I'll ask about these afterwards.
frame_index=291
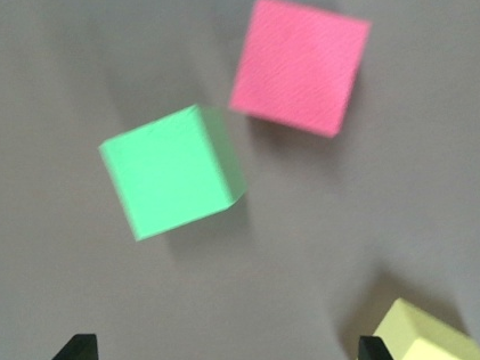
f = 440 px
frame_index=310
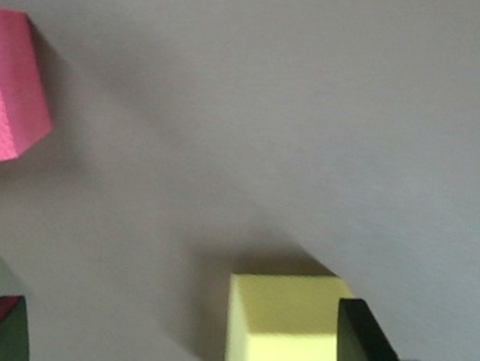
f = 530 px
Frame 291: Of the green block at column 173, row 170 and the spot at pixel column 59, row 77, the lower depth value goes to the green block at column 173, row 170.
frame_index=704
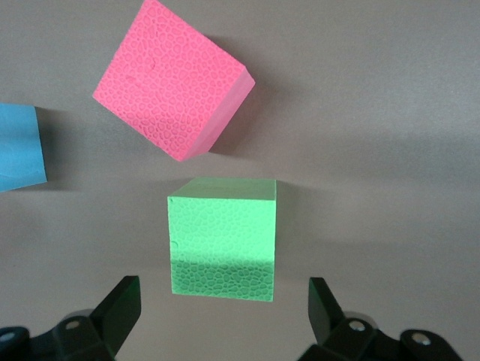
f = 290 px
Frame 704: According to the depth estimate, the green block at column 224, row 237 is six inches from the camera.
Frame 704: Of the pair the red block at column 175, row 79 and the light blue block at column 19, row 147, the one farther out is the light blue block.
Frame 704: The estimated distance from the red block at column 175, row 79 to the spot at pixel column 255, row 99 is three inches.
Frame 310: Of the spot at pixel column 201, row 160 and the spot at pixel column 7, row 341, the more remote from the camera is the spot at pixel column 201, row 160.
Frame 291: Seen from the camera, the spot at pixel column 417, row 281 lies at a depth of twelve inches.
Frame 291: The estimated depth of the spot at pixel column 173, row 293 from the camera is thirteen inches.
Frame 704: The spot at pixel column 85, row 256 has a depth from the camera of ten inches.
